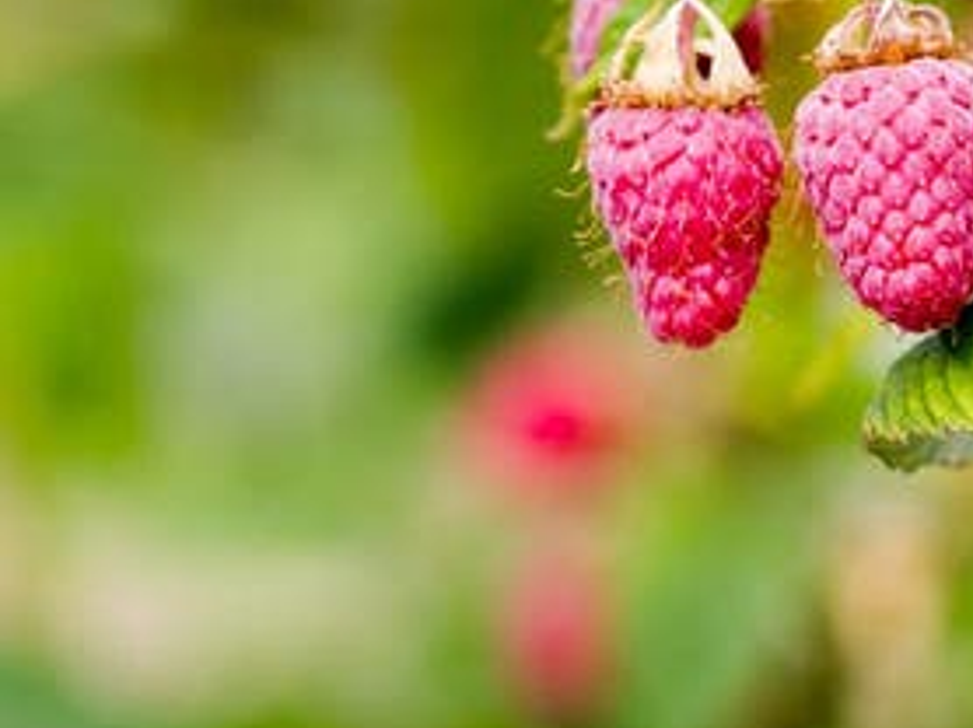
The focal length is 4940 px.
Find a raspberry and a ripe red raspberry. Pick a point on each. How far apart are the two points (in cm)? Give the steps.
Raspberry: pixel (684, 180), depth ~ 36.9 cm
Ripe red raspberry: pixel (904, 162), depth ~ 36.3 cm
Difference across the image ~ 1.7 cm
Depth difference = 36.9 - 36.3 = 0.6 cm
Straight-line distance = sqrt(difference across the image**2 + depth difference**2) = sqrt(1.7**2 + 0.6**2) = 1.8 cm
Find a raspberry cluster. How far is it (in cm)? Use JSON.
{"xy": [946, 218], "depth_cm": 36.1}
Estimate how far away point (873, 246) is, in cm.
36.1
